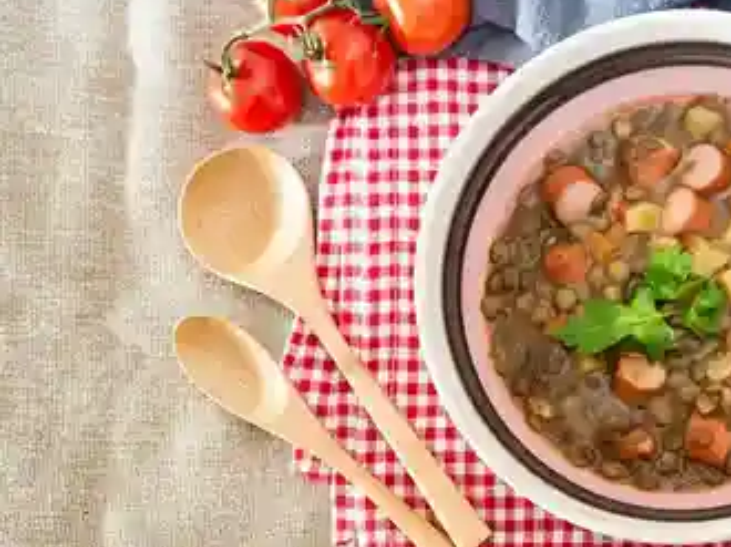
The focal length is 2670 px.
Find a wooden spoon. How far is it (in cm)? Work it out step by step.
Position in the image: (278, 266)
Opposite edges: (207, 160), (477, 545)
Apparent size = sqrt((477 - 207)^2 + (545 - 160)^2) = 470 px
True size ≈ 18.6 cm
Distance = focal length * true size / apparent size = 2670 * 18.6 / 470 = 105.7 cm
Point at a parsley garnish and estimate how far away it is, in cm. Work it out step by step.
Position in the image: (650, 311)
Opposite edges: (561, 339), (718, 286)
Apparent size = sqrt((718 - 561)^2 + (339 - 286)^2) = 166 px
True size ≈ 6.1 cm
Distance = focal length * true size / apparent size = 2670 * 6.1 / 166 = 98.1 cm
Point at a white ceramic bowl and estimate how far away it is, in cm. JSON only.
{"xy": [645, 76], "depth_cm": 99.7}
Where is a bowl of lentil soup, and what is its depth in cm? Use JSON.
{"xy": [685, 275], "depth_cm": 98.3}
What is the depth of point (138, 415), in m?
1.062
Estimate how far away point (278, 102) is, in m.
1.050
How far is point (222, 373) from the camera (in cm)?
104.5
